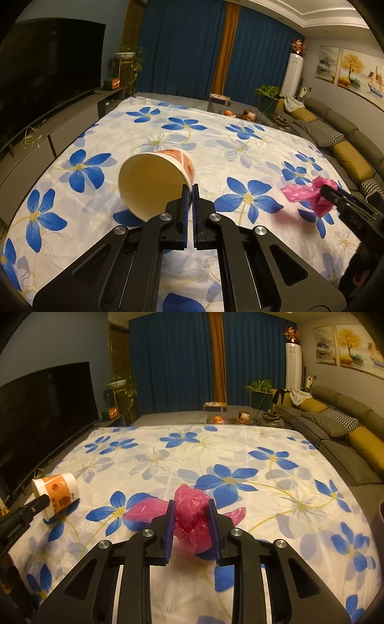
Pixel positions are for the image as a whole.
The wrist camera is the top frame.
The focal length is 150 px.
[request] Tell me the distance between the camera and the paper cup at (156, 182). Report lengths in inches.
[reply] Around 5.3 inches.
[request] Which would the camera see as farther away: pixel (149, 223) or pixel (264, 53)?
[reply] Pixel (264, 53).
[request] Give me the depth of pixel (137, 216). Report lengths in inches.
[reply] Around 5.0 inches.
